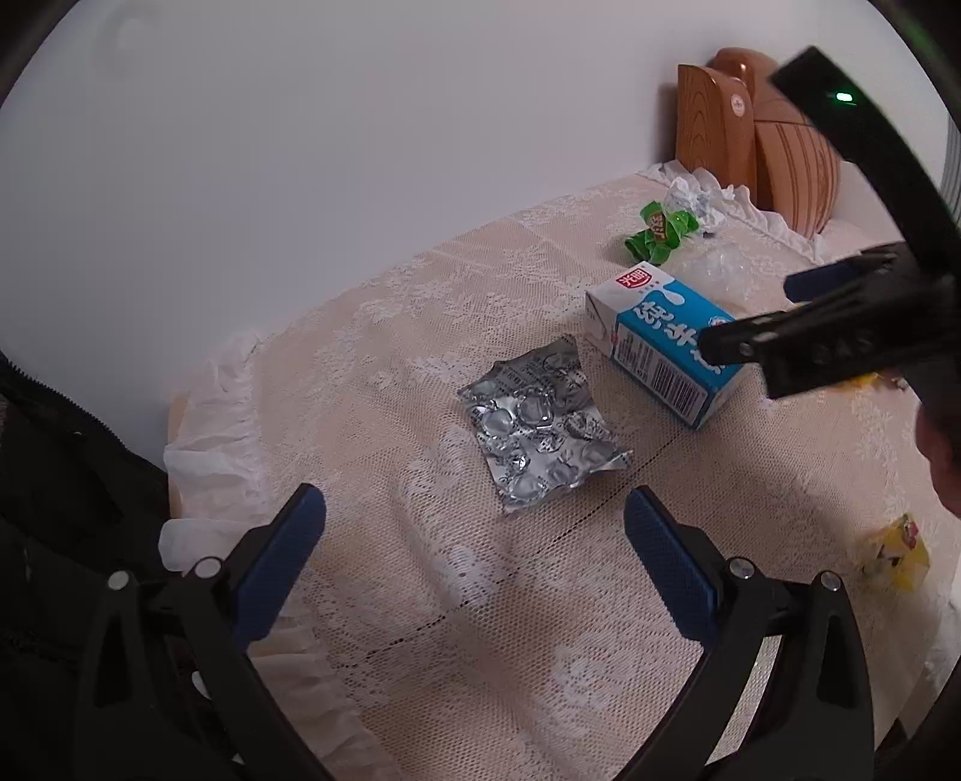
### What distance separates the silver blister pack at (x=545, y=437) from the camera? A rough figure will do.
Approximately 21 cm

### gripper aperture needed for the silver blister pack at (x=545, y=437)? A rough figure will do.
Approximately 7 cm

